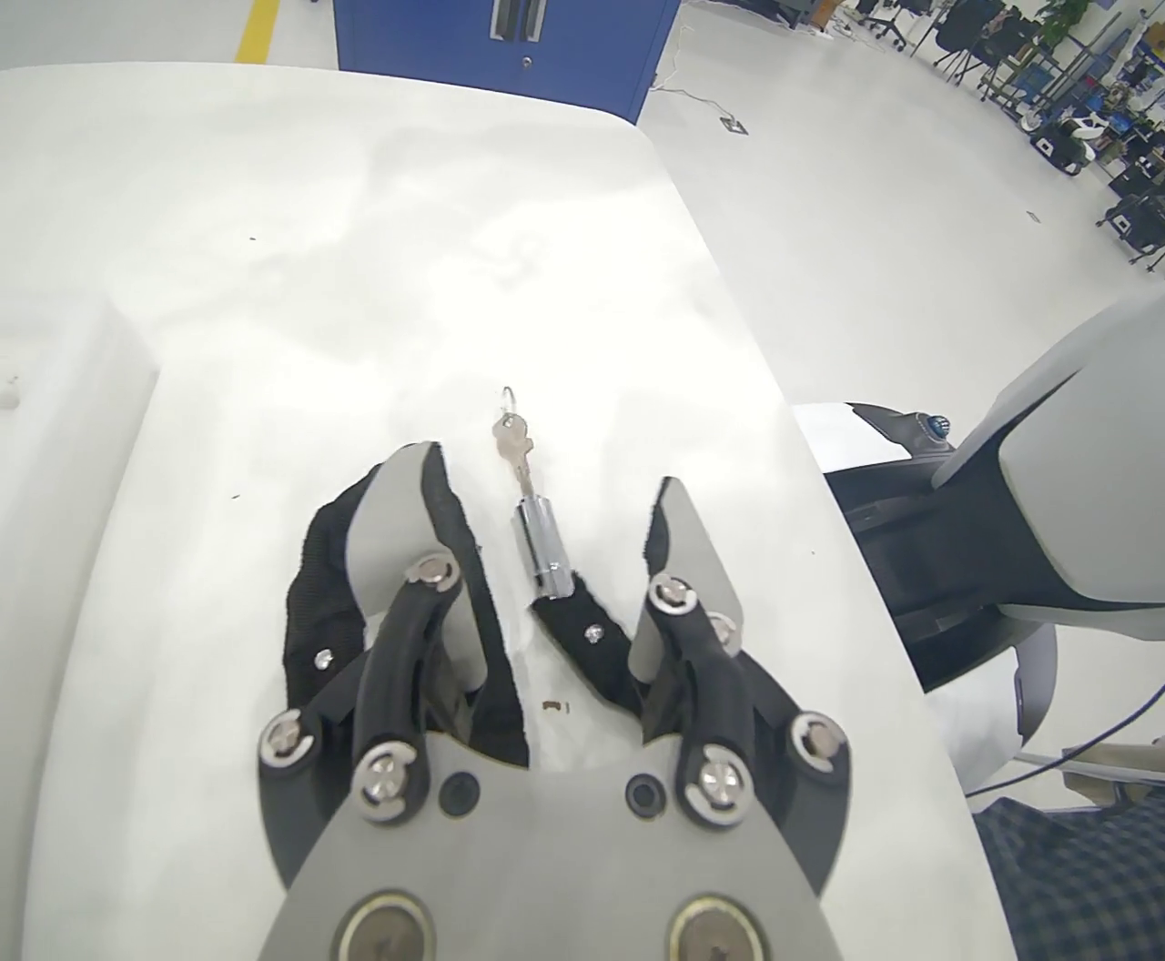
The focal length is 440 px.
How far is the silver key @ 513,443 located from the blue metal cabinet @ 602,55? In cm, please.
It's about 102.1 centimeters.
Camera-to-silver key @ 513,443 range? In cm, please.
It's 23.5 centimeters away.
